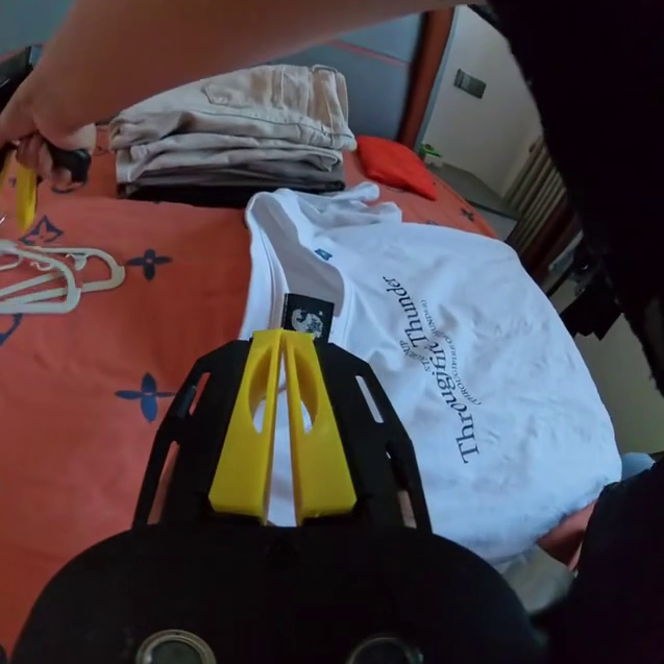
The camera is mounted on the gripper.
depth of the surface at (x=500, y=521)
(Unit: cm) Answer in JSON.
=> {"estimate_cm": 24.1}
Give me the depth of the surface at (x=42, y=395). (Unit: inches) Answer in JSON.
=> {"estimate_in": 7.0}
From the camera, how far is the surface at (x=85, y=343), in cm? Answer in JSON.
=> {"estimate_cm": 22.7}
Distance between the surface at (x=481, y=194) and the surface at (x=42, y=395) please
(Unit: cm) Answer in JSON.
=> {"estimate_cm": 167.1}
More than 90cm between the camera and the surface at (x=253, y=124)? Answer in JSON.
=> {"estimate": false}
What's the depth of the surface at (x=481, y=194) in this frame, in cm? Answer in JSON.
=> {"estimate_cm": 128.2}
